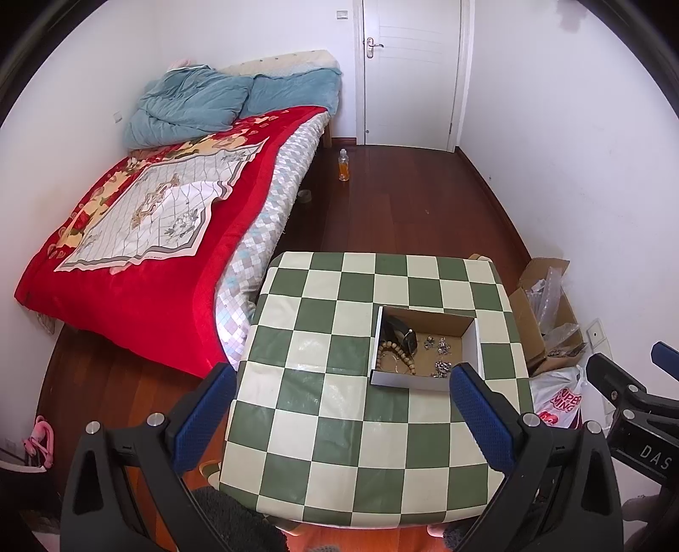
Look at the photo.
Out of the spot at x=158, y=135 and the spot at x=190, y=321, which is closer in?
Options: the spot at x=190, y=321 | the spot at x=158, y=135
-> the spot at x=190, y=321
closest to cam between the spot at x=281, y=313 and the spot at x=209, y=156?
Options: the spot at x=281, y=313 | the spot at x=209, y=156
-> the spot at x=281, y=313
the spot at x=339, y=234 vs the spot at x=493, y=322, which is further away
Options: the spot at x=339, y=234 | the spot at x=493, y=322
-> the spot at x=339, y=234
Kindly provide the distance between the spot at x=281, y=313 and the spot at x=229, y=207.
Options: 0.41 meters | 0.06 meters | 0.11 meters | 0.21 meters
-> 0.41 meters
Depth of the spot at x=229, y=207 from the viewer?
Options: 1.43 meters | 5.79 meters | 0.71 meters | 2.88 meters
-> 0.71 meters
